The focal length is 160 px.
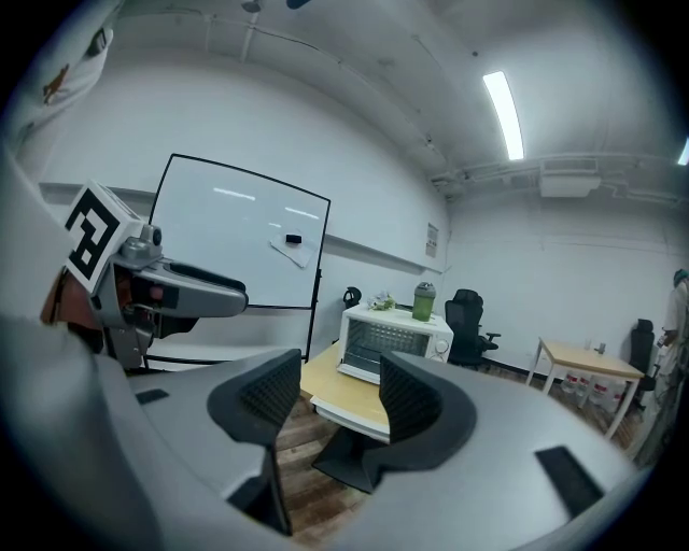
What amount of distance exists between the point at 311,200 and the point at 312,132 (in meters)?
0.805

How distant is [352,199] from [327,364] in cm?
152.1

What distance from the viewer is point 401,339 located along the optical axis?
30.88 inches

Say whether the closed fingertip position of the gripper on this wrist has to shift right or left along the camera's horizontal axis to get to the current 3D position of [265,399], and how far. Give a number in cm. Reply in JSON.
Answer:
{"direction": "left", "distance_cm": 2.8}

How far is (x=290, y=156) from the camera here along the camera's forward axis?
1.201m

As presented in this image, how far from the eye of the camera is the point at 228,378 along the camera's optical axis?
0.047 meters

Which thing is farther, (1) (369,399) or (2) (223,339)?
(2) (223,339)

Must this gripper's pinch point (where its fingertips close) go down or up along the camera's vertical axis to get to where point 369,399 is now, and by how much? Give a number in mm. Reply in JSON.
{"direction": "down", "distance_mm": 395}

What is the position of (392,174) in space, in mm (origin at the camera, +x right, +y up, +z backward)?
(677, 1324, -1965)

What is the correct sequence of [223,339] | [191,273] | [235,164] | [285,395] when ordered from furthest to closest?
[223,339]
[235,164]
[191,273]
[285,395]

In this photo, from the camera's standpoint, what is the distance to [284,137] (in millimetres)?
1145

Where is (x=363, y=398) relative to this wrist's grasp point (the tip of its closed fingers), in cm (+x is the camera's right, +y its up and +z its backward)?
(7.9, -39.1, -37.4)

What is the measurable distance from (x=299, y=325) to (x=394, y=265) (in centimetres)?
157.3

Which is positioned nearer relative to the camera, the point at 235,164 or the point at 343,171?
the point at 235,164

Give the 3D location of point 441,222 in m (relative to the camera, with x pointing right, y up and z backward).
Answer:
(2.035, 1.021, -2.946)

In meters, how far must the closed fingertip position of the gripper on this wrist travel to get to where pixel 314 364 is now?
0.686

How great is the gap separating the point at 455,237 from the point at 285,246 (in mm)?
3435

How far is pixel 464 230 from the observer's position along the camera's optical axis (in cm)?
285.5

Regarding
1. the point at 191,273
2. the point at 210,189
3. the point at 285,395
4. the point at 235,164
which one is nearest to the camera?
the point at 285,395

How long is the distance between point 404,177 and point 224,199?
2.312m

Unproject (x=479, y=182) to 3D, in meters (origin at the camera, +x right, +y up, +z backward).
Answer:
(2.634, 1.725, -2.328)

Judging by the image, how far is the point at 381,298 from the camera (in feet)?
2.368

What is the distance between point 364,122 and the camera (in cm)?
163.6

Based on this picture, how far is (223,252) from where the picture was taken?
0.885 m

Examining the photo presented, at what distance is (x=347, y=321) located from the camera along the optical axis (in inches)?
25.42

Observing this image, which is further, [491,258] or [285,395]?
[491,258]

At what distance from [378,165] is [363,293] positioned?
164.1 centimetres
